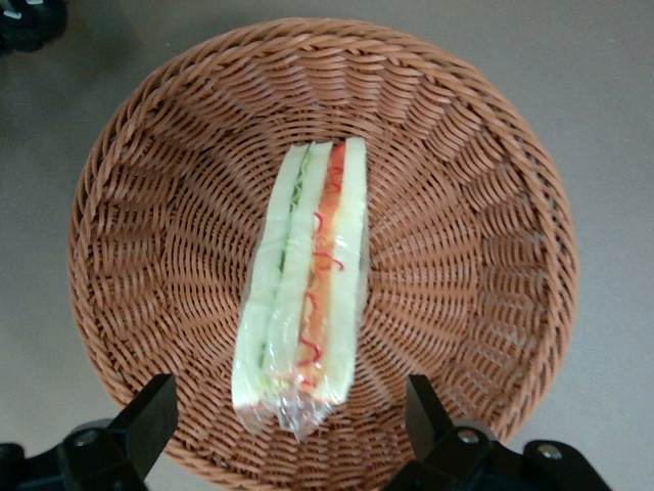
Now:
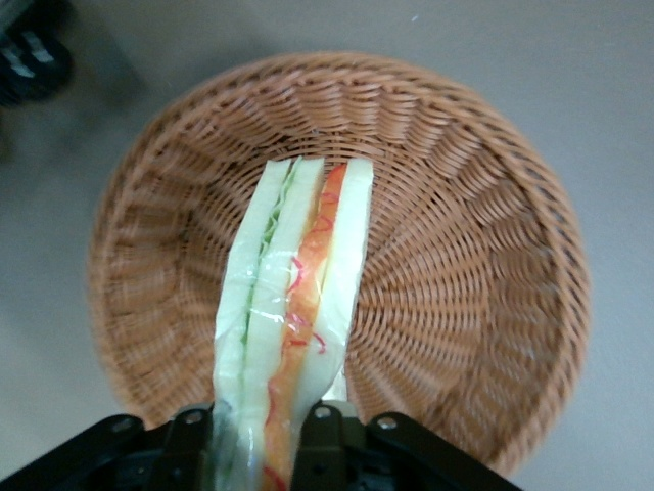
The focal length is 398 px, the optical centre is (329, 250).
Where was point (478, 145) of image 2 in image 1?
[480, 127]
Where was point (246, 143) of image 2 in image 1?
[244, 110]
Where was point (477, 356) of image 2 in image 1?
[461, 341]
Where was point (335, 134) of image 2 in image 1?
[336, 108]
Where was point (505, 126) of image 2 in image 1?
[507, 108]
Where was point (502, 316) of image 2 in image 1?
[488, 303]
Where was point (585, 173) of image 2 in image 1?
[579, 166]
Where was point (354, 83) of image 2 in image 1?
[360, 52]
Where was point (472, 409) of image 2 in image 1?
[453, 393]
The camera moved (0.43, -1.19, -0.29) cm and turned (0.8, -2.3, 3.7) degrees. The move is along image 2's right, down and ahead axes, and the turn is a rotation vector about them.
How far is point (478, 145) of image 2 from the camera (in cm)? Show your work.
In image 1: (480, 127)
Lens distortion: small
Corrected for the turn = (480, 127) rotated by (-0.8, 2.3, -3.7) degrees = (490, 121)
Shift in y = 121 - 145 = -24 px
Pixels from centre = 121 - 250 = -129 px
Depth = (focal length * move down - pixels from centre * move ahead) / shift = (398 * (-1.19) - (-129) * (-0.29)) / (-24) = (-473.62 - 37.41) / (-24) = -511.03 / (-24) = 21.3 cm
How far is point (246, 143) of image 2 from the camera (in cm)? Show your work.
In image 1: (244, 110)
Lens distortion: small
Corrected for the turn = (244, 110) rotated by (-0.8, 2.3, -3.7) degrees = (252, 122)
Shift in y = 122 - 143 = -21 px
Pixels from centre = 122 - 250 = -128 px
Depth = (focal length * move down - pixels from centre * move ahead) / shift = (398 * (-1.19) - (-128) * (-0.29)) / (-21) = (-473.62 - 37.12) / (-21) = -510.74 / (-21) = 24.3 cm
